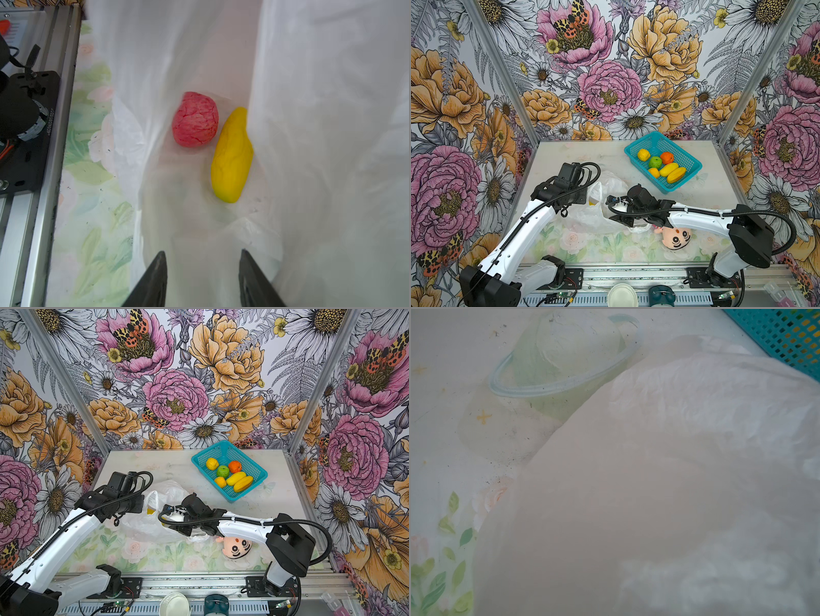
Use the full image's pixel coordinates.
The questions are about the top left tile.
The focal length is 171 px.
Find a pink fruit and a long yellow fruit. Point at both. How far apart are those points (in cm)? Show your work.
Pink fruit: at (195, 118), depth ≈ 21.8 cm
Long yellow fruit: at (231, 157), depth ≈ 21.3 cm
Difference in the image plane ≈ 6.4 cm
Depth difference = 21.8 − 21.3 = 0.5 cm
Straight-line distance = √(difference in the image plane² + depth difference²) = √(6.4² + 0.5²) = 6.4 cm
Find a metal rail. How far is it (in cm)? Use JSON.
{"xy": [28, 213], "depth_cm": 20.9}
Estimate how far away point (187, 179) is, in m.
0.236
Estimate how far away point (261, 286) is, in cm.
6.8
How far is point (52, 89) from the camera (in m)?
0.278
